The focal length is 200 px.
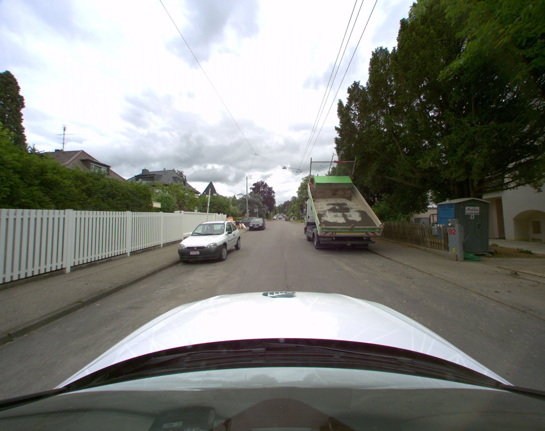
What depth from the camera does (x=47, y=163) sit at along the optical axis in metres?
5.56

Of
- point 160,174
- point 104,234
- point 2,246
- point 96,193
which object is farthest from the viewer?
point 160,174

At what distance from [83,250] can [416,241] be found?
1193cm

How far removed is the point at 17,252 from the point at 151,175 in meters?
44.2

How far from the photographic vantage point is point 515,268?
18.3ft

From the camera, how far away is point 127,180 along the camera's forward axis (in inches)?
362

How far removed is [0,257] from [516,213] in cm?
2144

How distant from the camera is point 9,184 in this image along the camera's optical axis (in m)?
4.47

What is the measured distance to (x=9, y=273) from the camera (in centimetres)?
428

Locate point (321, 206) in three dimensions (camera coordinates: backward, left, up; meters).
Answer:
(-9.95, -2.19, 0.40)

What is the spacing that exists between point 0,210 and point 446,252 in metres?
12.1

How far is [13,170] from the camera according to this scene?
465 centimetres

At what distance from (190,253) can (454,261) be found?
8511 mm

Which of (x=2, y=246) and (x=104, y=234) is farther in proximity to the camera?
(x=104, y=234)

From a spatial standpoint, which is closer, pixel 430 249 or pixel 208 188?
pixel 430 249

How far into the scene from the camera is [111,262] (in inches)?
262

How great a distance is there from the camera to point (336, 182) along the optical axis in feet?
33.6

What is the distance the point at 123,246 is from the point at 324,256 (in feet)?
24.2

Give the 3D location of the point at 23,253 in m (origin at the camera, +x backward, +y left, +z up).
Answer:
(-4.57, 5.66, -0.88)

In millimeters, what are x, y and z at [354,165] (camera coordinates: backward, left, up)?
(-10982, -4212, 2617)

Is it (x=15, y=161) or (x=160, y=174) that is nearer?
(x=15, y=161)

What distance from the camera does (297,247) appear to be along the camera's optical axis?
32.0ft

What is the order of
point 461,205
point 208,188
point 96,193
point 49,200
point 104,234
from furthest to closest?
point 208,188
point 461,205
point 96,193
point 104,234
point 49,200
